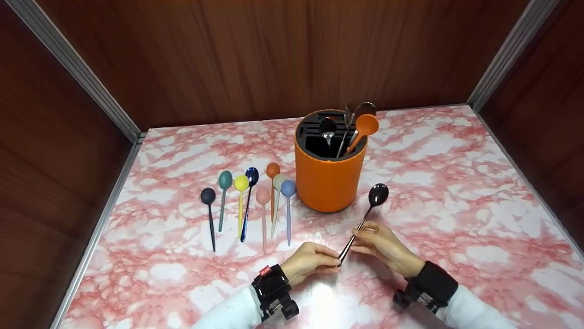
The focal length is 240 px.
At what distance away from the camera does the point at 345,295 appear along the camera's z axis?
19.60 inches

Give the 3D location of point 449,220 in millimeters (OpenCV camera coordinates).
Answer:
(387, 129, 573)

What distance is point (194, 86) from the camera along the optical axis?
743 mm

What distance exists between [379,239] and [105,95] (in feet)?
2.805

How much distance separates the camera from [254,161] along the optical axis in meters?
0.730

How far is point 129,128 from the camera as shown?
83.4 cm

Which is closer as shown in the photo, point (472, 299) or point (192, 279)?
point (472, 299)

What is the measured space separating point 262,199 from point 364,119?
0.341m

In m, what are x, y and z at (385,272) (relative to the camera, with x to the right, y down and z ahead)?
(0.212, 0.227, 0.516)

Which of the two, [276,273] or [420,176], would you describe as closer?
[276,273]

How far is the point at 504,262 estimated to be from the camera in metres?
0.510

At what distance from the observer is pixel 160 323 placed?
0.496 m

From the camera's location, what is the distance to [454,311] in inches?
14.59

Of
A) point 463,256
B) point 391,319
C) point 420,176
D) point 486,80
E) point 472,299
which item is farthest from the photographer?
point 486,80

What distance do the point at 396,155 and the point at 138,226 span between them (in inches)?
29.03

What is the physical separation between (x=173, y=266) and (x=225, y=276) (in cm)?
12.9

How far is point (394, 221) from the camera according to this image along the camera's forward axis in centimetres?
58.3

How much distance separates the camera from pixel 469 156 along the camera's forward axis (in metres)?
0.678

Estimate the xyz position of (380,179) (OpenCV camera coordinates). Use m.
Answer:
(0.255, 0.035, 0.656)

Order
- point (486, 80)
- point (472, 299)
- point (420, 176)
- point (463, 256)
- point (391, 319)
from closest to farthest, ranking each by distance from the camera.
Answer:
point (472, 299)
point (391, 319)
point (463, 256)
point (420, 176)
point (486, 80)

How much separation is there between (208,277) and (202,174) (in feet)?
0.974

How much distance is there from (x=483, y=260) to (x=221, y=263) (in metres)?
0.578

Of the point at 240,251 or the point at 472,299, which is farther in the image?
the point at 240,251
